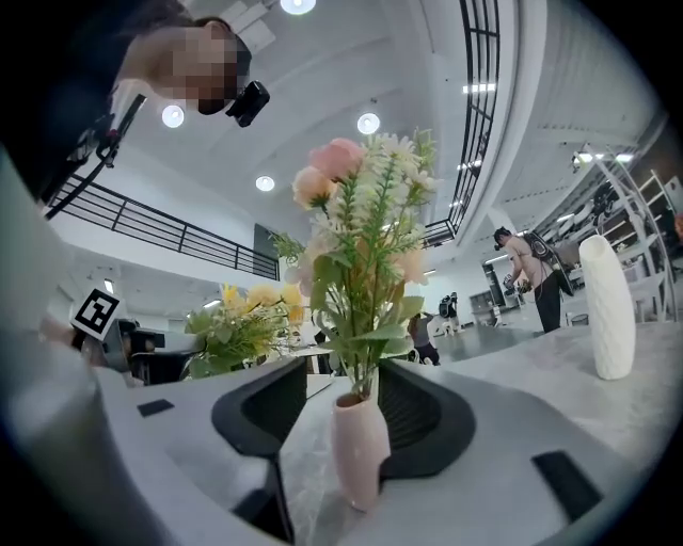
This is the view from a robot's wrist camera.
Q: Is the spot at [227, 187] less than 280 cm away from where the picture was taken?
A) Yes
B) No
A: B)
